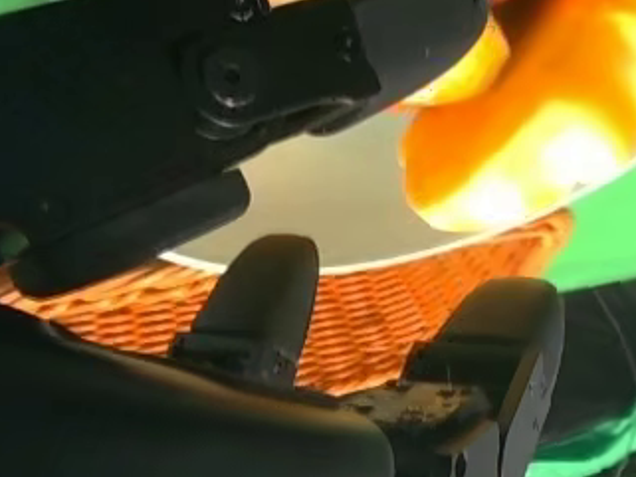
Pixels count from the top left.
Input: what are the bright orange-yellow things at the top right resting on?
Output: they're on a pale, round-edged surface that looks like a plate.
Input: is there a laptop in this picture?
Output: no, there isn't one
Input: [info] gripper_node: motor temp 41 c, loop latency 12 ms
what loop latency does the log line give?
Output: 12 ms
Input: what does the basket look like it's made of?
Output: it looks like woven wicker or something similar.
Input: Range to the spot at pixel (232,94) in millimetres? Tell me briefly.
Output: Looks like 85 millimetres.
